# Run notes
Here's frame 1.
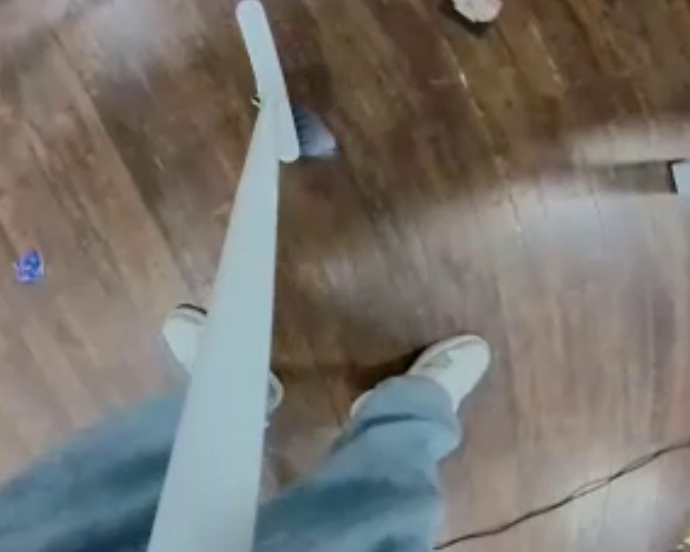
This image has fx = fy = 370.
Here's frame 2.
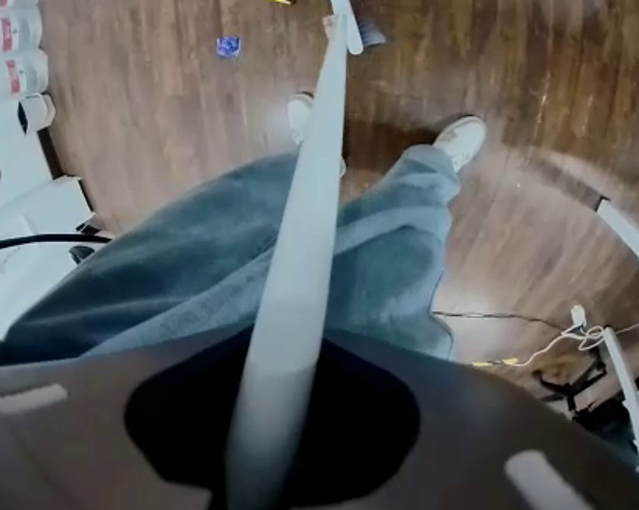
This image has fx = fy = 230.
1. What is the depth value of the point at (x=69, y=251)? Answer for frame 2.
105.9 centimetres
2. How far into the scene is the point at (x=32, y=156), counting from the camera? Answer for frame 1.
57.9 centimetres
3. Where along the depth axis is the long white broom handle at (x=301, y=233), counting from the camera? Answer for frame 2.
10.4 centimetres
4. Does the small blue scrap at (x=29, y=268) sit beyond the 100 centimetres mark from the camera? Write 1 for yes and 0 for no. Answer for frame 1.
0
